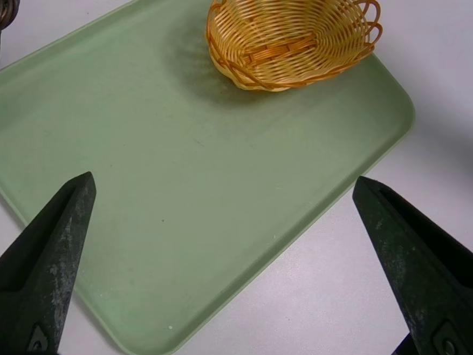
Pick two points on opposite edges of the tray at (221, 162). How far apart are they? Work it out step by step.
Actual size ≈ 27.3 cm
Opposite edges: (99, 19), (285, 248)
Size in pixels = √((285 − 99)² + (248 − 19)²) = 295 px
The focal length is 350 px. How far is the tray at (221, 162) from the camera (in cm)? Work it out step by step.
Distance from the camera = focal length × actual size ÷ size in pixels = 350 × 27.3 ÷ 295 = 32.4 cm
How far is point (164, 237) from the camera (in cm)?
29.7
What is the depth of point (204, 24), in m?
0.351
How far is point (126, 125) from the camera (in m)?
0.311
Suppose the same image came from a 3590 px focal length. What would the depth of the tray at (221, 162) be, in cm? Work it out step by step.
Distance from the camera = focal length × actual size ÷ size in pixels = 3590 × 27.3 ÷ 295 = 332.2 cm
